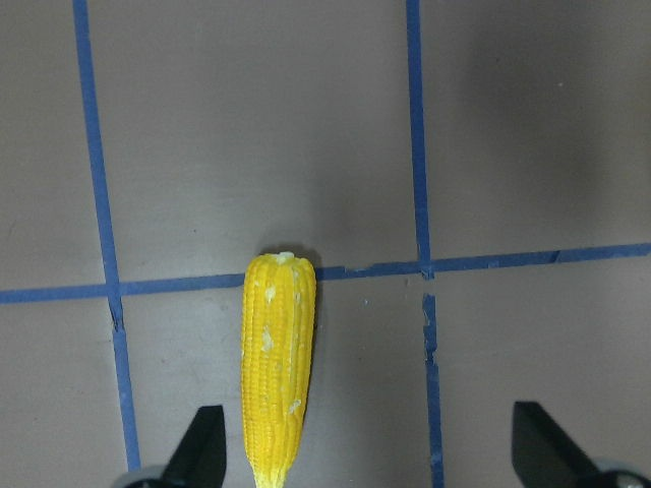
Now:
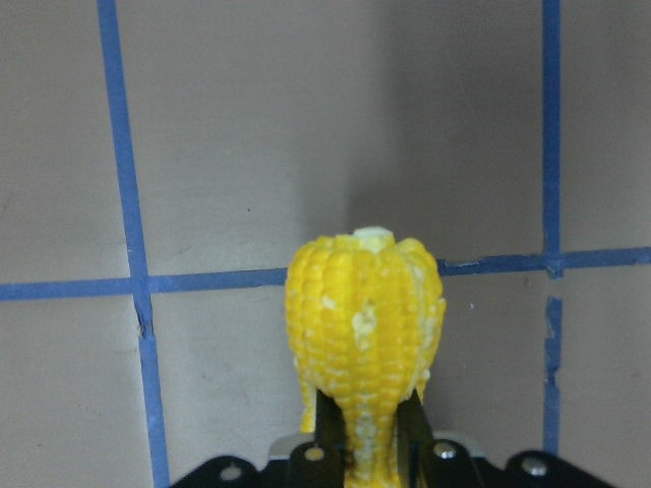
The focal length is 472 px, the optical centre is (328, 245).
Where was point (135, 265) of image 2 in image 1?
[109, 274]
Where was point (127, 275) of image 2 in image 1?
[103, 281]
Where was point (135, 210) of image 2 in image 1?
[109, 233]
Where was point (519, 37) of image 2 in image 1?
[391, 102]
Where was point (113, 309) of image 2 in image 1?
[92, 309]
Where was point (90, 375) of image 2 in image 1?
[74, 361]
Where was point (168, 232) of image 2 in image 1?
[134, 249]
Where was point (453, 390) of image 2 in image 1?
[355, 367]
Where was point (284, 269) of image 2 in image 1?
[223, 276]
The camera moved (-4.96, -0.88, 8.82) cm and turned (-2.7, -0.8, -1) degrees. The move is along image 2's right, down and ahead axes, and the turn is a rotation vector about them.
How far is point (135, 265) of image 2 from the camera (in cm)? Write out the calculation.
Same point in image 1: (109, 274)
Lens distortion: small
Corrected for the turn = (109, 274) rotated by (2.7, 0.8, 1) degrees = (117, 248)
Shift in x = 117 - 135 = -18 px
Pixels from centre = 117 - 328 = -211 px
Depth = (focal length * move right - pixels from centre * move ahead) / shift = (472 * (-4.96) - (-211) * 8.82) / (-18) = (-2341.12 - (-1861.02)) / (-18) = -480.1 / (-18) = 26.7 cm
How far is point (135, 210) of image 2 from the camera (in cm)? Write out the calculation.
Same point in image 1: (109, 233)
Lens distortion: small
Corrected for the turn = (109, 233) rotated by (2.7, 0.8, 1) degrees = (117, 207)
Shift in x = 117 - 135 = -18 px
Pixels from centre = 117 - 328 = -211 px
Depth = (focal length * move right - pixels from centre * move ahead) / shift = (472 * (-4.96) - (-211) * 8.82) / (-18) = (-2341.12 - (-1861.02)) / (-18) = -480.1 / (-18) = 26.7 cm
